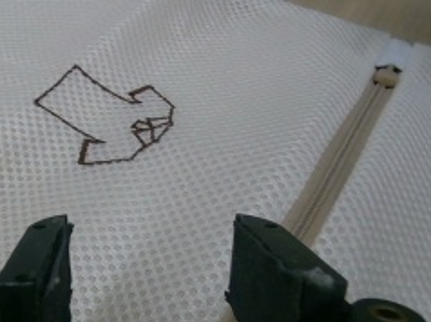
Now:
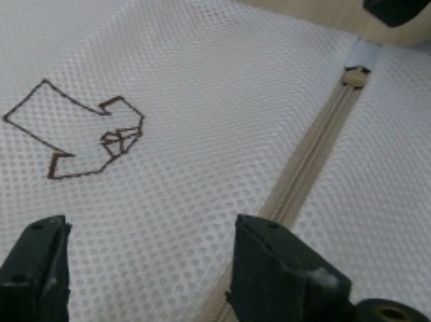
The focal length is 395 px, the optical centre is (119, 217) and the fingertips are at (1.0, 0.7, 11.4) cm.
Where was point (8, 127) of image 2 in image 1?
[39, 111]
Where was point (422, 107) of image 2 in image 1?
out of view
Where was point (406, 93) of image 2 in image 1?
out of view
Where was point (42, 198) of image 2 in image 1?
[73, 182]
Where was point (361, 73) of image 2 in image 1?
[392, 72]
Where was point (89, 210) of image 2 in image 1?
[120, 197]
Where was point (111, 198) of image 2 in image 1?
[142, 185]
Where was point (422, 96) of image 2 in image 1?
out of view
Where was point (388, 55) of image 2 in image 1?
[420, 55]
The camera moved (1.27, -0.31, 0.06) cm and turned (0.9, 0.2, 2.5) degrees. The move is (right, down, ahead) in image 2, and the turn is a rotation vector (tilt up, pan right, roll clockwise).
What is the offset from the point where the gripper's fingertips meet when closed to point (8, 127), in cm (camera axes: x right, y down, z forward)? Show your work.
Match in image 1: (39, 111)
Lens distortion: small
Without the rotation = (39, 111) rotated by (-0.9, -0.2, -2.5) degrees = (33, 121)
Disparity in x = 33 - 8 = 25 px
Pixels from centre = 33 - 119 = -86 px
Depth = (focal length * move right - pixels from centre * move ahead) / disparity = (395 * 1.27 - (-86) * 0.06) / 25 = (501.65 - (-5.16)) / 25 = 506.81 / 25 = 20.3 cm
Right of the camera = (x - centre x) * depth / focal length = (8 - 119) * 20.3 / 395 = -5.7 cm
Down from the camera = (y - centre y) * depth / focal length = (127 - 217) * 20.3 / 395 = -4.6 cm
Offset = (right, down, depth) - fingertips = (-5.7, -4.6, 20.3) - (1.0, 0.7, 11.4) = (-6.7, -5.3, 8.9) cm
Between the fingers? no
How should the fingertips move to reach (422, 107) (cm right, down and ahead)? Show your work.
Match in image 1: out of view, so can't triangulate
Depth by eye ≈ 19.8 cm
Right of the camera ≈ 15.4 cm
Down from the camera ≈ -5.6 cm
Offset = (right, down, depth) - fingertips = (15.4, -5.6, 19.8) - (1.0, 0.7, 11.4) = (14.4, -6.3, 8.4) cm
Between the fingers? no
